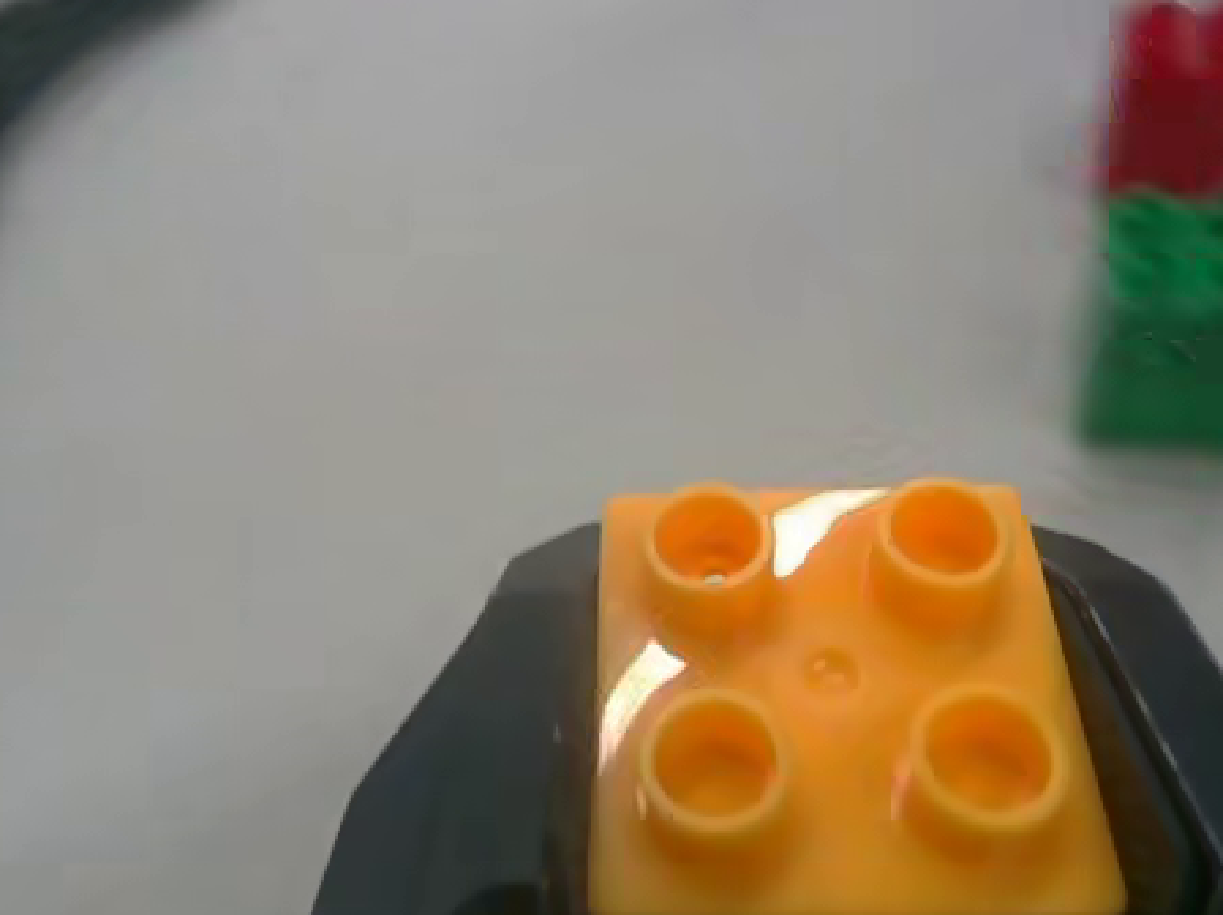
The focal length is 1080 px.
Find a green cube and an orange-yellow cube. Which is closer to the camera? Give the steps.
Green cube: at (1191, 300), depth: about 19.6 cm
Orange-yellow cube: at (851, 851), depth: about 6.6 cm
Depths: 6.6 < 19.6
Closer: orange-yellow cube
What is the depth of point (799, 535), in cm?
8.1
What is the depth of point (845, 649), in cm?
7.5
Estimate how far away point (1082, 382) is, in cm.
21.6
